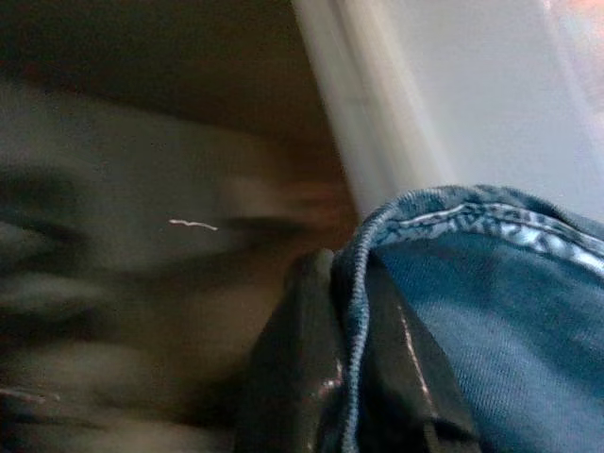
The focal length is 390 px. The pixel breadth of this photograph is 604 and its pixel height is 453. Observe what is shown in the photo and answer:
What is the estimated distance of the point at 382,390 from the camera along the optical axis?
58mm

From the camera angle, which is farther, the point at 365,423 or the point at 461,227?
the point at 461,227

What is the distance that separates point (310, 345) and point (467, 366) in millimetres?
57

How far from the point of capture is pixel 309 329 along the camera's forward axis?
6.2 cm

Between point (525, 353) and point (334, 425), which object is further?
point (525, 353)

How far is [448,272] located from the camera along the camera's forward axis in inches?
4.17

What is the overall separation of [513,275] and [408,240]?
38 mm

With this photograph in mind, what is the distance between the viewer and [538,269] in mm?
113

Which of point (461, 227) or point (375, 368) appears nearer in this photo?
point (375, 368)

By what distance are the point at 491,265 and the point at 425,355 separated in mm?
58

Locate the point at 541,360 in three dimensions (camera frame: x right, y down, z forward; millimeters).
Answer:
(65, 37, 105)

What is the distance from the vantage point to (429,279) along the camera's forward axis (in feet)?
0.341

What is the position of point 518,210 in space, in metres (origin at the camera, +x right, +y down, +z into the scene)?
(0.059, -0.004, 0.106)

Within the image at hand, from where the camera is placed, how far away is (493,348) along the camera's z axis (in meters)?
0.102

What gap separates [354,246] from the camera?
0.080m

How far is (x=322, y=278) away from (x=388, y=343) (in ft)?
0.058

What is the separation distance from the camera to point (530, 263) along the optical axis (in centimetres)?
11.2

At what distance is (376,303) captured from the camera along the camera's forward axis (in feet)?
0.227

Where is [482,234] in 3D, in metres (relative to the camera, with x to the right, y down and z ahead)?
(0.050, 0.002, 0.106)

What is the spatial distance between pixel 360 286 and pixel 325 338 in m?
0.013
